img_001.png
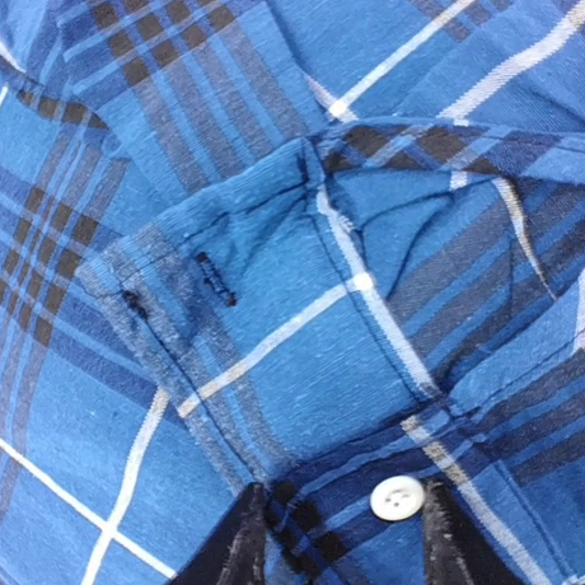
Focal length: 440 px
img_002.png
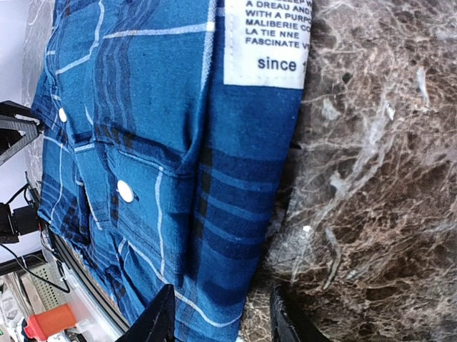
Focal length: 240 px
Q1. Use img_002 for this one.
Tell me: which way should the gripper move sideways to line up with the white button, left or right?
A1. left

